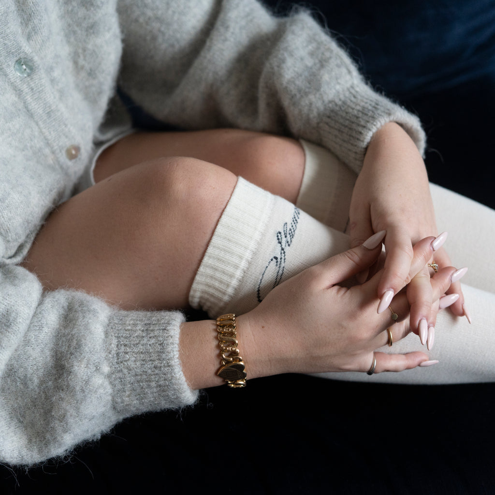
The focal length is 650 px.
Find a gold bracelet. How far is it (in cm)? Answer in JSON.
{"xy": [229, 353], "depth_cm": 53.1}
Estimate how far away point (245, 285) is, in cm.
55.2
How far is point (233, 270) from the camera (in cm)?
54.4
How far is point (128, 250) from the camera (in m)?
0.547
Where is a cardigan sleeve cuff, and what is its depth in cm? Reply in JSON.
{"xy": [146, 362], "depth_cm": 52.2}
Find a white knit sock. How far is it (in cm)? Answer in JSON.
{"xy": [259, 250], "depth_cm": 54.4}
